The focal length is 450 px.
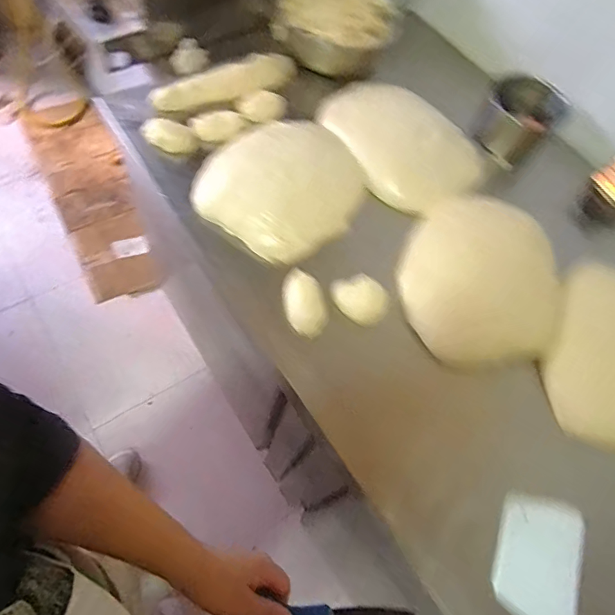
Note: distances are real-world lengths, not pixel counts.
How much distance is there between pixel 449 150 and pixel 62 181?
4.834 feet

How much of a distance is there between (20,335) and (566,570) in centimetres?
155.6

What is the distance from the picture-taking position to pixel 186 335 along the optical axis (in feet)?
4.734

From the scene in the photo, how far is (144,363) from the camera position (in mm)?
1425

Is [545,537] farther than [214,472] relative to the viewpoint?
No

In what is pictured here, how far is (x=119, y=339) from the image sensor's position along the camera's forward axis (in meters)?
1.463

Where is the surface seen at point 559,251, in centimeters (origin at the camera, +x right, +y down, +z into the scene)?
(56.7, -12.5, 101.1)

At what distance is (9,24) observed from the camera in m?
1.969

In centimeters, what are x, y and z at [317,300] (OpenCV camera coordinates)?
(1.5, -1.0, 67.8)

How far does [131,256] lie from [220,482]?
2.689 feet

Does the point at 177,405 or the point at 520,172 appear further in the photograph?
the point at 177,405

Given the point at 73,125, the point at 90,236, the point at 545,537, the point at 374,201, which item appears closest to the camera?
the point at 545,537

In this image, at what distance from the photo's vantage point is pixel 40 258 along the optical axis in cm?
158.3

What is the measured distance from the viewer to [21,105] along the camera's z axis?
74.11 inches

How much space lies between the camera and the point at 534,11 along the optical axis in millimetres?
1192

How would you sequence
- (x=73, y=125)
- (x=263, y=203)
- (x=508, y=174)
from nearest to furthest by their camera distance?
(x=263, y=203), (x=508, y=174), (x=73, y=125)

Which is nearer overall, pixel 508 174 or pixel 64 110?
pixel 508 174

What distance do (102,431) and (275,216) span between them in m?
0.980

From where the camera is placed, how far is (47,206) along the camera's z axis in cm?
166.8

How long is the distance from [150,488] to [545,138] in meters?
1.314

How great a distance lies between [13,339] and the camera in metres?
1.446

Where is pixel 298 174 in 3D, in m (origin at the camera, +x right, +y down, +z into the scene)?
(-0.016, -0.222, 0.751)

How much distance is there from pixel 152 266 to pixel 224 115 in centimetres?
81.6
